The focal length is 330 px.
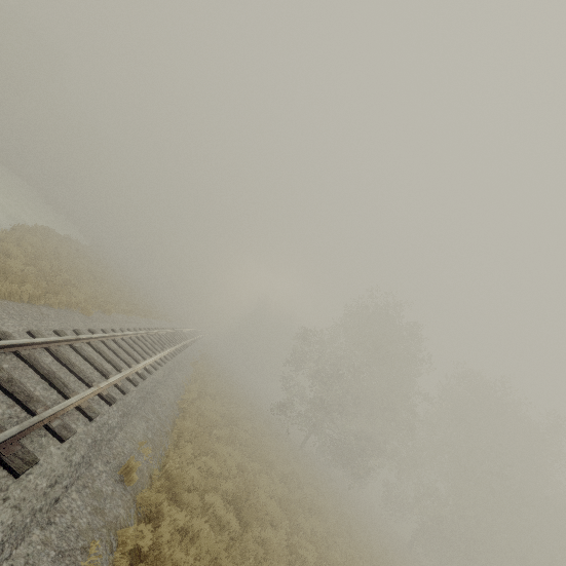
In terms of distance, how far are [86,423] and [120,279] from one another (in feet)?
103

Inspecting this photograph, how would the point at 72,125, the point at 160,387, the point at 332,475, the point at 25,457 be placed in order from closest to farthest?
the point at 25,457
the point at 160,387
the point at 332,475
the point at 72,125

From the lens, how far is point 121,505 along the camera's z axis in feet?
17.6

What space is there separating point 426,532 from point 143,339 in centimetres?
3123

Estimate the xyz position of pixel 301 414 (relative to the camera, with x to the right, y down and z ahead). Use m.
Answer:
(1.65, 11.78, 29.41)

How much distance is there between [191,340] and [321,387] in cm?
1520

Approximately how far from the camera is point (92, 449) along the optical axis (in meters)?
5.83

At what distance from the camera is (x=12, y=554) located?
3.40m

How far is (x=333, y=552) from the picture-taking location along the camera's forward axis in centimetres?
1241

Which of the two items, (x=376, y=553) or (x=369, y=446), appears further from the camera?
(x=369, y=446)

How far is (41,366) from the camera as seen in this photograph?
6550mm

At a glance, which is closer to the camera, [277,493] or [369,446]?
[277,493]

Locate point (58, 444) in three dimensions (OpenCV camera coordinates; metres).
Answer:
(-3.46, 2.48, 5.08)

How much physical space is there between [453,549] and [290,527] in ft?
85.7

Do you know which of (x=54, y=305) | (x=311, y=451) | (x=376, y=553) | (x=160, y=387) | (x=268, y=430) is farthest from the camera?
(x=311, y=451)

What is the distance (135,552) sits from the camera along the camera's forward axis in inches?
210

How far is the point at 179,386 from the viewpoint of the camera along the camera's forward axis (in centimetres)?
1542

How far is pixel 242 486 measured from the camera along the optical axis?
35.5 ft

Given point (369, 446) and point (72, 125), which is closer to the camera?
point (369, 446)
